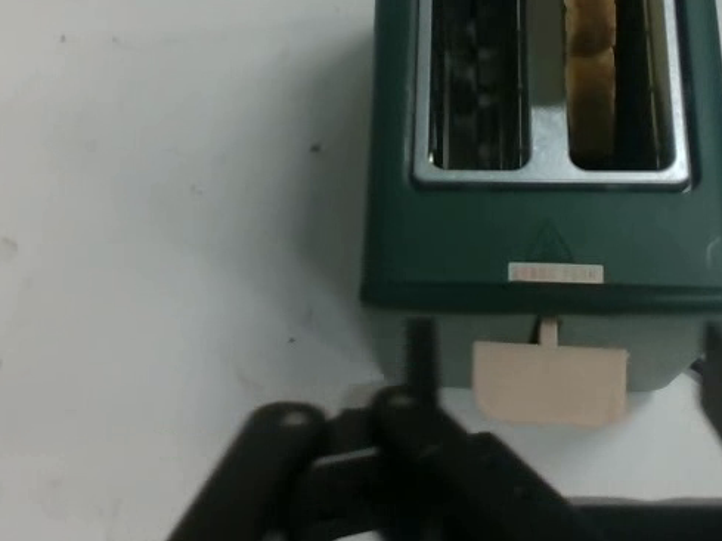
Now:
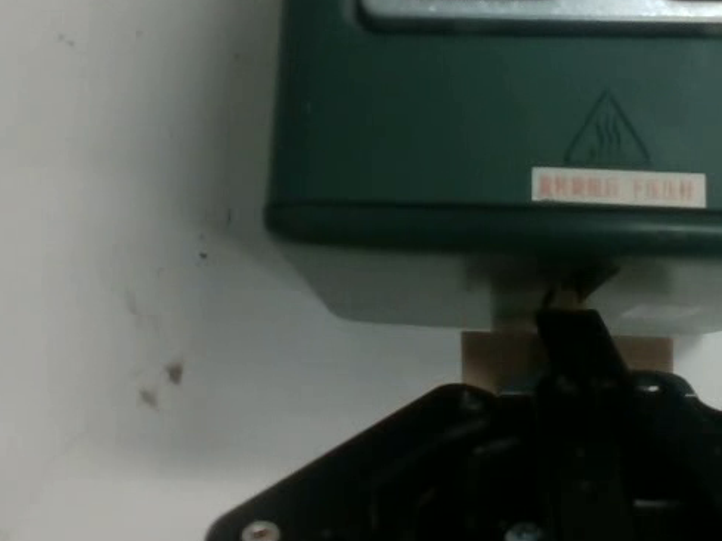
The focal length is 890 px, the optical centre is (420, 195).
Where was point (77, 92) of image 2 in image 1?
[203, 226]
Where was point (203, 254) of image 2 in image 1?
[291, 340]
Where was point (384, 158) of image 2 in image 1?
[427, 258]
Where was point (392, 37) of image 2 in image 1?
[430, 192]
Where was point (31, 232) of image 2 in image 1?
[170, 325]
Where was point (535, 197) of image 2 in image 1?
[510, 279]
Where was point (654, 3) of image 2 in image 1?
[576, 172]
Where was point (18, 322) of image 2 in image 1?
[161, 390]
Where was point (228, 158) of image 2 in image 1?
[309, 271]
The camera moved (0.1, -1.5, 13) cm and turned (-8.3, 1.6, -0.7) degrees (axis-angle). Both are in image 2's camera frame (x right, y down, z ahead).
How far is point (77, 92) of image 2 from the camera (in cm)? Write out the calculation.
Same point in image 1: (203, 226)
Lens distortion: small
With the camera's turn undone = (203, 226) rotated by (8.3, -1.6, 0.7) degrees = (176, 94)
Parallax in x = 176 − 77 = 99 px
Pixels from centre = 176 − 420 = -244 px
Depth = (focal length × move right − pixels from centre × move ahead) ÷ parallax = (890 × 0.1 − (-244) × 13) ÷ 99 = (89 − (-3172)) ÷ 99 = 3261 ÷ 99 = 32.9 cm
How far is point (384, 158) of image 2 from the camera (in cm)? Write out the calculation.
Same point in image 1: (427, 258)
Lens distortion: small
With the camera's turn undone = (427, 258) rotated by (8.3, -1.6, 0.7) degrees = (402, 129)
Parallax in y = 129 − 158 = -29 px
Pixels from centre = 129 − 195 = -66 px
Depth = (focal length × move down − pixels from centre × move ahead) ÷ parallax = (890 × (-1.5) − (-66) × 13) ÷ (-29) = (-1335 − (-858)) ÷ (-29) = -477 ÷ (-29) = 16.4 cm
